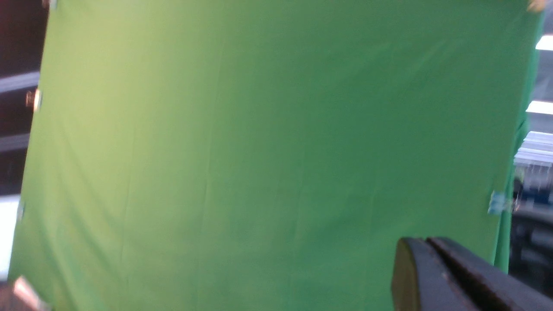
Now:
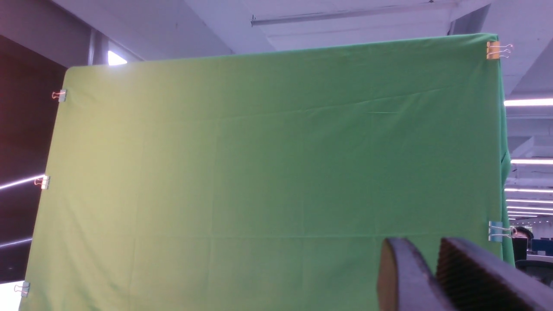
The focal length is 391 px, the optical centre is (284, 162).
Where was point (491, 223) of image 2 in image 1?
[493, 194]
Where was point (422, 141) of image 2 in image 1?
[437, 100]
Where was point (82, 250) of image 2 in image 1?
[76, 177]
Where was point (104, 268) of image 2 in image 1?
[98, 197]
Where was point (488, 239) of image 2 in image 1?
[487, 212]
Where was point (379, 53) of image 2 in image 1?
out of view
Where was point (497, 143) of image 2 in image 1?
[517, 112]
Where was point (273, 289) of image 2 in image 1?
[265, 235]
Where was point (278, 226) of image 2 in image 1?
[275, 175]
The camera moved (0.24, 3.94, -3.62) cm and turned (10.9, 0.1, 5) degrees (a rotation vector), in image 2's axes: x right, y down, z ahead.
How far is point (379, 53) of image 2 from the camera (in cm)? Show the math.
Match in image 1: out of view, so can't triangulate
Depth by eye ≈ 74.0 cm
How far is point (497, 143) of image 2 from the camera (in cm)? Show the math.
Match in image 1: (517, 112)
Lens distortion: small
With the camera's turn undone = (517, 112) rotated by (-10.9, -0.1, -5) degrees = (512, 167)
Parallax in y = 167 - 143 = 24 px
Pixels from centre = 167 - 162 = 5 px
Depth = (focal length * move down - pixels from centre * move ahead) / parallax = (391 * 3.94 - 5 * (-3.62)) / 24 = (1540.54 - (-18.1)) / 24 = 1558.64 / 24 = 64.9 cm
